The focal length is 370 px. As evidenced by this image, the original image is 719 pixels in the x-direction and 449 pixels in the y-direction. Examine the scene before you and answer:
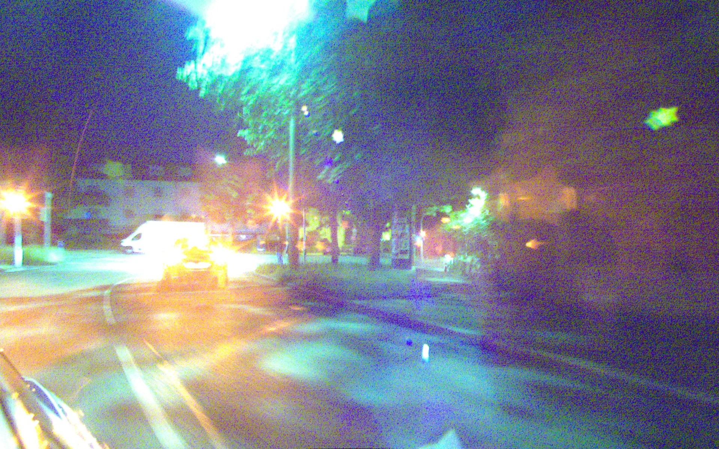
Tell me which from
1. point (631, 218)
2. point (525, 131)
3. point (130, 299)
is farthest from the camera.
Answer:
point (130, 299)

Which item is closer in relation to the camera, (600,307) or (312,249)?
(600,307)

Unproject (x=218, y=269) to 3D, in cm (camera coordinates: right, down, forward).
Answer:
(-374, 123, 1029)

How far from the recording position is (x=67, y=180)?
32.7 metres

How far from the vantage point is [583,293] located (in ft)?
27.9

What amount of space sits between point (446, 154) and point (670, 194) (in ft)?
16.5

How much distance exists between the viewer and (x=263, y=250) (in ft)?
179

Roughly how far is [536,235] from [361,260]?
1481 inches

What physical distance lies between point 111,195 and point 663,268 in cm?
5162

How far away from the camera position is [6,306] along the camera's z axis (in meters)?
8.07

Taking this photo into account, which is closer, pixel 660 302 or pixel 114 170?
pixel 660 302

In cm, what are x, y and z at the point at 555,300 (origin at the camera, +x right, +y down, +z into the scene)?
(523, 196, 970)

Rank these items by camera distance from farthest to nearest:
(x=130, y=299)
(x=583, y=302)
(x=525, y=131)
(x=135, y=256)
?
(x=135, y=256) → (x=130, y=299) → (x=583, y=302) → (x=525, y=131)

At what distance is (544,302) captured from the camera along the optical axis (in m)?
10.3

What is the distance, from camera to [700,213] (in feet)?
21.9

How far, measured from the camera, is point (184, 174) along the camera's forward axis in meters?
47.8

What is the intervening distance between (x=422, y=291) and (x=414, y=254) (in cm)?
1062

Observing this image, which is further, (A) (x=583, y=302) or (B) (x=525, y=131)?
(A) (x=583, y=302)

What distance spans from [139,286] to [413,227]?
13518mm

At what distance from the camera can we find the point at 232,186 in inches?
1365

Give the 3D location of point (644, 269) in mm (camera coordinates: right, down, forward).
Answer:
(5674, 879, 7301)

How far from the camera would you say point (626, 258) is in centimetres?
765

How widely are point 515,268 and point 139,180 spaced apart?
4738cm
